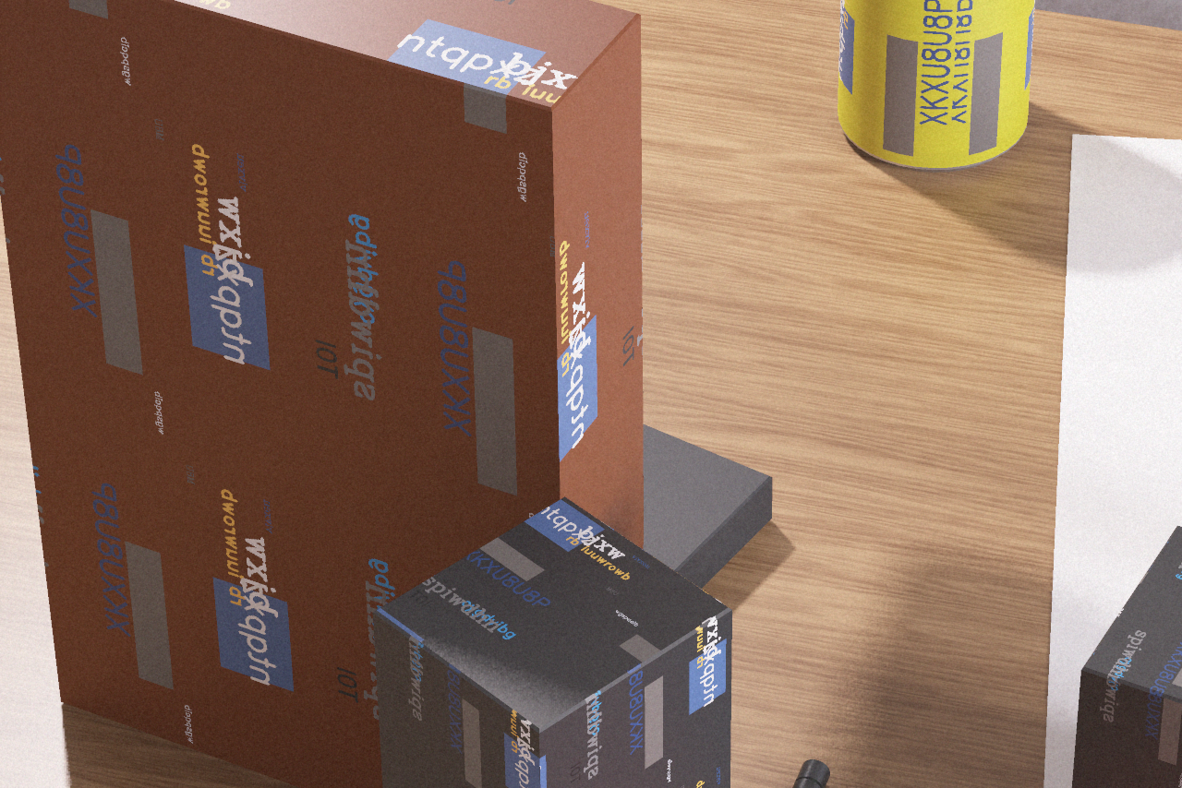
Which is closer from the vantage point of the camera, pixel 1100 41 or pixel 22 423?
pixel 22 423

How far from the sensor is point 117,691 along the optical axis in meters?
1.400

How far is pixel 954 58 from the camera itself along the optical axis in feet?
5.292

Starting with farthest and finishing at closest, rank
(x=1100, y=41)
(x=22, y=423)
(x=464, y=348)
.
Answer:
(x=1100, y=41)
(x=22, y=423)
(x=464, y=348)

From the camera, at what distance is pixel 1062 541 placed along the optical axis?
4.845 ft

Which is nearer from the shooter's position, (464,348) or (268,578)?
(464,348)

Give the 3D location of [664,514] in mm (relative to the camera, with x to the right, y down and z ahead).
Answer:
(25, 41, 1460)

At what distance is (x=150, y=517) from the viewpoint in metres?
1.342

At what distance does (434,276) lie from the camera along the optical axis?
122.3 cm

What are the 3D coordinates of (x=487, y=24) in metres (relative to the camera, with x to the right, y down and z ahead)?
(-0.029, -0.103, 1.198)

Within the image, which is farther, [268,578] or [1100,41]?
[1100,41]

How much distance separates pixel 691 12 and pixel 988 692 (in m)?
0.421

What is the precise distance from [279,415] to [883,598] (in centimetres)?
26.3

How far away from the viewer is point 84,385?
4.335 feet

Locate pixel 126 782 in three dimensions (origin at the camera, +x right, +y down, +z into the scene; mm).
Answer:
(-151, 126, 1388)

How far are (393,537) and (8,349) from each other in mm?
321

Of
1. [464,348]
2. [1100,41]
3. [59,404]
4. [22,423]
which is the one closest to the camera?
[464,348]

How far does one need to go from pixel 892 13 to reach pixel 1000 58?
0.155ft

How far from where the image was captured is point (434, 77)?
1179mm

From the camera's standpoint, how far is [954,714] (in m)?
1.409

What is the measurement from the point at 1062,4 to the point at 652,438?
1.795 feet

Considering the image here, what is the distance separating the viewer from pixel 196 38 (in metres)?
1.213

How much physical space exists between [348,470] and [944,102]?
1.375 ft
